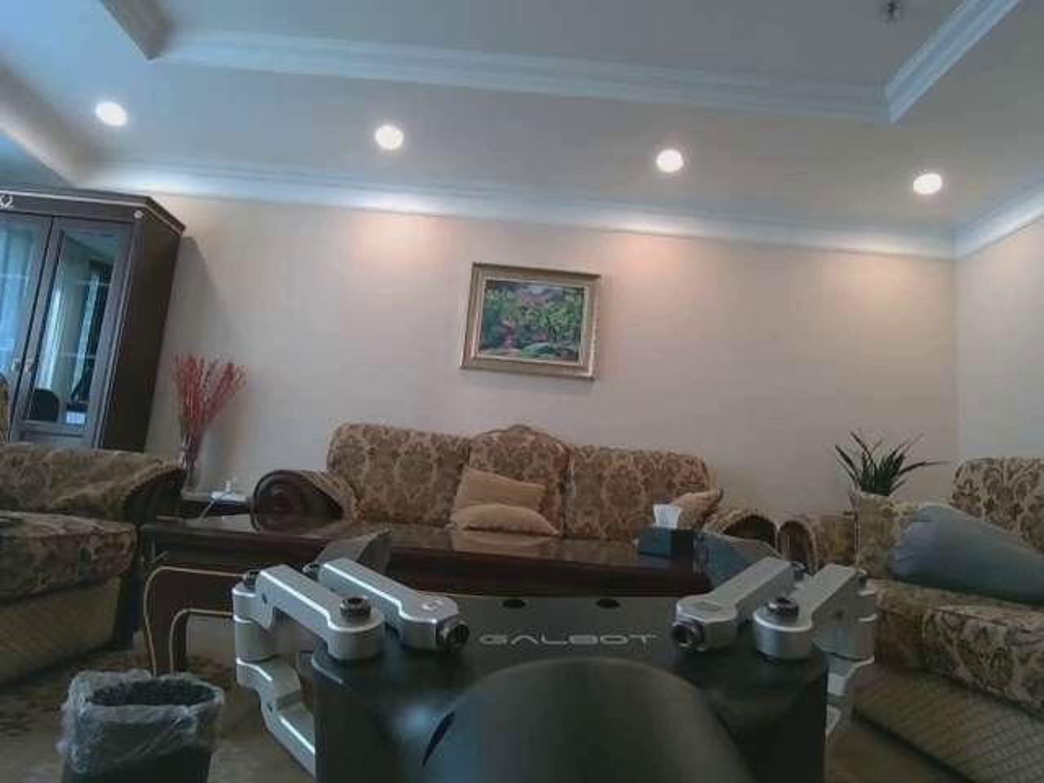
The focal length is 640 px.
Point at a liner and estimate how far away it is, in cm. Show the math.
Position in the image: (139, 718)
Edge pixels: (62, 722), (217, 722)
Apparent size = 217 - 62 = 155 px
Actual size ≈ 23.6 cm
Depth = focal length × actual size / apparent size = 640 × 23.6 / 155 = 97.4 cm
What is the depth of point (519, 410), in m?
3.782
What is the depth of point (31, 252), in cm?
345.2
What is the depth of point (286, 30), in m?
2.909
